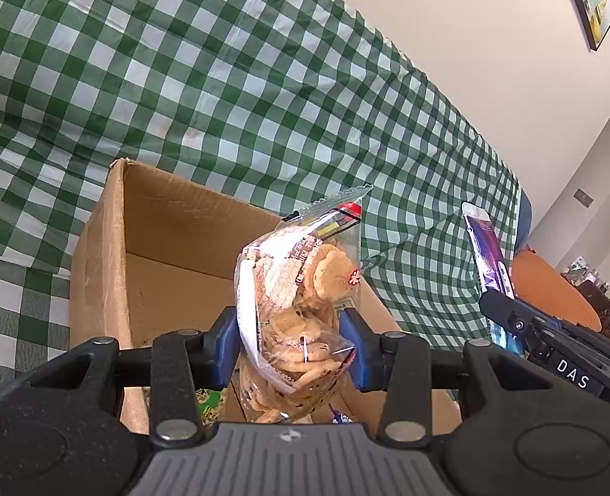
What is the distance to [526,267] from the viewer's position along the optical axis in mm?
1330

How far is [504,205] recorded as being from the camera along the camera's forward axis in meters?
1.225

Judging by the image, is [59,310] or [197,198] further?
[197,198]

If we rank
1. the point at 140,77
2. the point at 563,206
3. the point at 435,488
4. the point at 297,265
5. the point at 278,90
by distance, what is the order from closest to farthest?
the point at 435,488 → the point at 297,265 → the point at 140,77 → the point at 278,90 → the point at 563,206

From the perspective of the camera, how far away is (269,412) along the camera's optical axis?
0.136 meters

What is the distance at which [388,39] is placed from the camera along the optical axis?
0.787 metres

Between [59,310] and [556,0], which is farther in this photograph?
[556,0]

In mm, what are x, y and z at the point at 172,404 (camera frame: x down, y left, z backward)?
(31, 25, -68)

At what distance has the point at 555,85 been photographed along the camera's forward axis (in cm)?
120.6

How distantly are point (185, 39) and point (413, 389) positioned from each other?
57.1 centimetres

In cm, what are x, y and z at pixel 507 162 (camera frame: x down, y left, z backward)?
(-30.7, -76.0, -129.6)

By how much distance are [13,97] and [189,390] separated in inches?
20.34

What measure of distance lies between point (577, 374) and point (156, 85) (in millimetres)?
570

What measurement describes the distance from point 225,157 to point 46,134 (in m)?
0.281

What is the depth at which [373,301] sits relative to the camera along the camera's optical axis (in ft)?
1.372

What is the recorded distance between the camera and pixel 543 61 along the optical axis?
1.094 m

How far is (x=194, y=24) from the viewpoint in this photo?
491mm
